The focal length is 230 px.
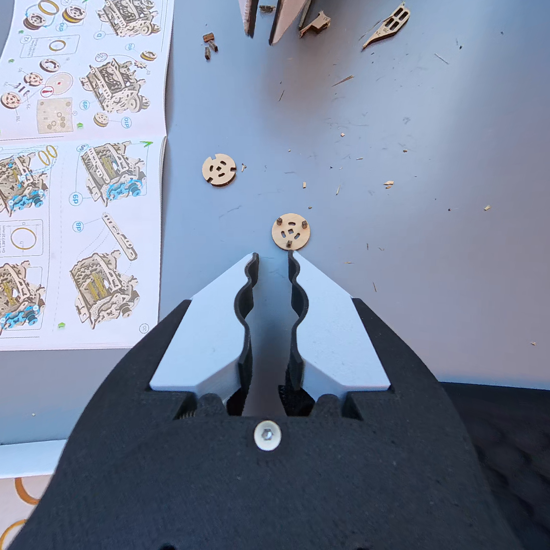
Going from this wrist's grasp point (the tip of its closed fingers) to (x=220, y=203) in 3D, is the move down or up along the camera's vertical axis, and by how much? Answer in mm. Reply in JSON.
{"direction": "up", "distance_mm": 37}

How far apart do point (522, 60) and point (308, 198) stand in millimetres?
191

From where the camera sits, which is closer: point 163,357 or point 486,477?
point 163,357

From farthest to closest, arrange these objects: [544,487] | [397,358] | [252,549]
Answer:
[544,487]
[397,358]
[252,549]

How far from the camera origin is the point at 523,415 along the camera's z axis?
117 mm

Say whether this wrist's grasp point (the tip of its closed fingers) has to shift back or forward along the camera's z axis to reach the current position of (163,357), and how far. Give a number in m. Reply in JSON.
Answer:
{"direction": "back", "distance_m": 0.081}

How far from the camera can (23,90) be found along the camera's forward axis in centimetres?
18.1

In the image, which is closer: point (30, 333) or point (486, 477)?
point (486, 477)

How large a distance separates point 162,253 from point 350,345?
13.9cm

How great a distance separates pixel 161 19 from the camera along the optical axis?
19.1 centimetres

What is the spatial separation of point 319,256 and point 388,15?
0.204 metres

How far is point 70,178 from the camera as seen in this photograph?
0.166 meters

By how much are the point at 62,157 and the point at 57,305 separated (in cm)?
10.8

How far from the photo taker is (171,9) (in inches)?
7.61

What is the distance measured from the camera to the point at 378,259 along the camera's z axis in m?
0.153

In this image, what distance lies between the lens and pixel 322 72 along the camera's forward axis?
17.8 centimetres

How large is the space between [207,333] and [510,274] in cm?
18.7

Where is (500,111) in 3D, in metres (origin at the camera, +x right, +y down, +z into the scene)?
(0.161, -0.117, 0.165)

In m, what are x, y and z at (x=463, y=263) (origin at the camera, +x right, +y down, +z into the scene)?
(0.122, -0.008, 0.150)

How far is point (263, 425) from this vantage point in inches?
2.06

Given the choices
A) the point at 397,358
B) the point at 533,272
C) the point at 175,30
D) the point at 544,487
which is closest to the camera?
the point at 397,358

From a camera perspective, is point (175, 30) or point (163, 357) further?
point (175, 30)

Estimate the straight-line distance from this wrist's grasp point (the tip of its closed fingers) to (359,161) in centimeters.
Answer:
9.1

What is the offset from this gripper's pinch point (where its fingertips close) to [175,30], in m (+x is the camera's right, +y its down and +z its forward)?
(-0.081, -0.188, 0.038)

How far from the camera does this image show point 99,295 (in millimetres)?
157

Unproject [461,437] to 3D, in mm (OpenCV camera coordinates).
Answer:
(43, 37, 53)

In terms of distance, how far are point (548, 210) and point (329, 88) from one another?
6.81 inches
